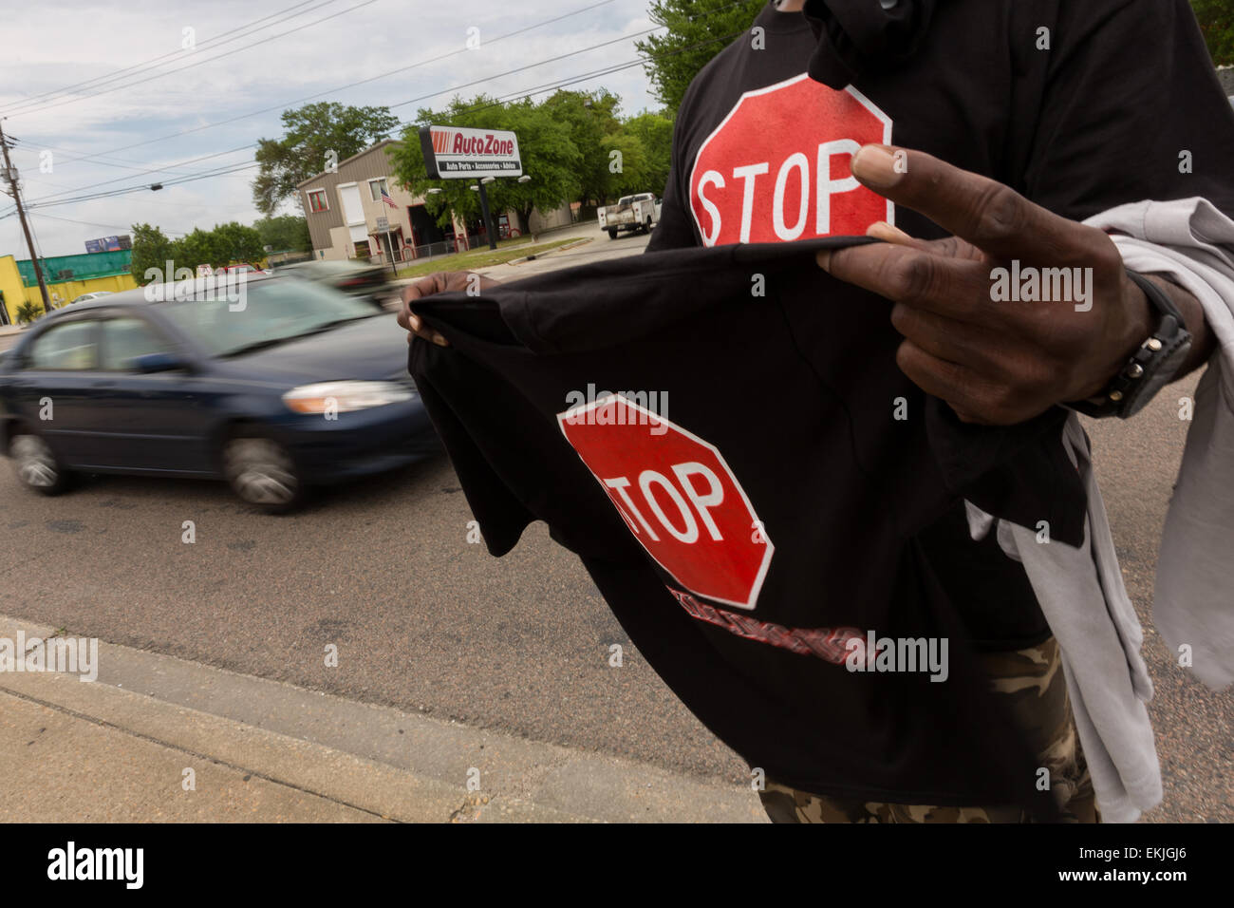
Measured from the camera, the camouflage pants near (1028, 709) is 101.8 centimeters away.
